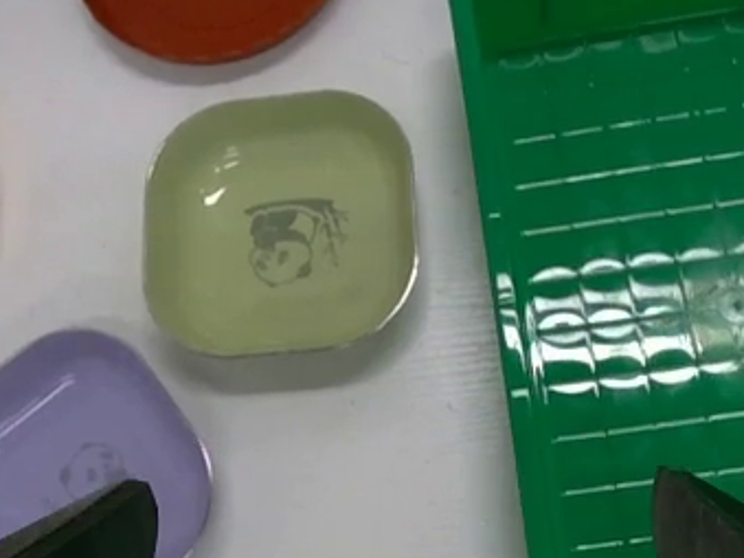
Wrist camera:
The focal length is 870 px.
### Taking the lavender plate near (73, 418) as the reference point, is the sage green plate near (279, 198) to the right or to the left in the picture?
Right.

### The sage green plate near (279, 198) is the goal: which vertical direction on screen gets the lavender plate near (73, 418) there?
Up.

